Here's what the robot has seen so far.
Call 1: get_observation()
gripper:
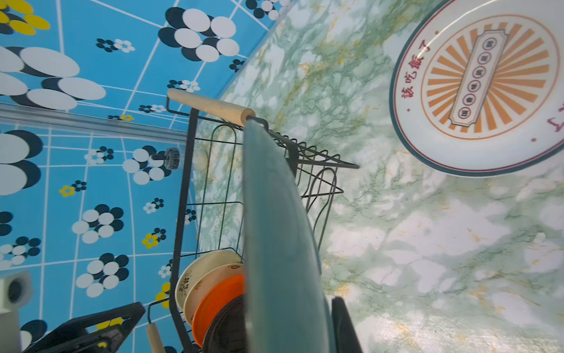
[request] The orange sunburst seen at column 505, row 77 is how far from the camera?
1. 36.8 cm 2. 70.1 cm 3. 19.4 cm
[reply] 3
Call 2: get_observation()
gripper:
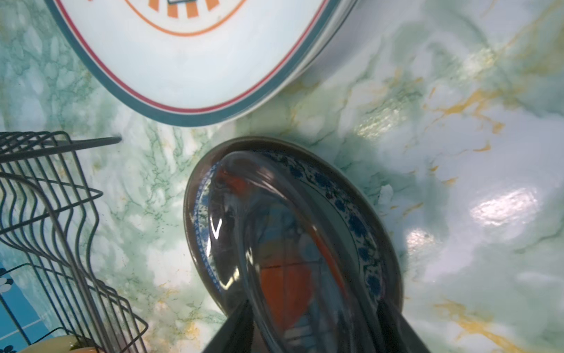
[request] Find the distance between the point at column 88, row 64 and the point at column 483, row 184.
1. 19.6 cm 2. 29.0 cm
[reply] 1
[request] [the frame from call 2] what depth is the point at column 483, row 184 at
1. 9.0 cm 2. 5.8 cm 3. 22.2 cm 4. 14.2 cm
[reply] 1
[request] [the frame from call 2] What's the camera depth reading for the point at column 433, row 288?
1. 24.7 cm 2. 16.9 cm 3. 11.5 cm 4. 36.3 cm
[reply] 3
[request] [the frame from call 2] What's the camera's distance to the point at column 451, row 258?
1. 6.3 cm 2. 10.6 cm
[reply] 2
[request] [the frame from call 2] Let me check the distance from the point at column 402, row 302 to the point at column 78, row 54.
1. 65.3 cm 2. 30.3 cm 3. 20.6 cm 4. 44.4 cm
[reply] 3
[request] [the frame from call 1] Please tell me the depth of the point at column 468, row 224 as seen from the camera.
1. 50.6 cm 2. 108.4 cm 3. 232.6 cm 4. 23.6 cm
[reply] 4
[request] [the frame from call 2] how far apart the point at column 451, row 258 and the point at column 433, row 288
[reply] 2.1 cm.
